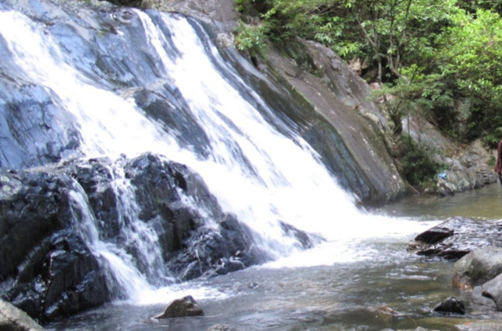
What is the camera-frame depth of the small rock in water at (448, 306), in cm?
577.3
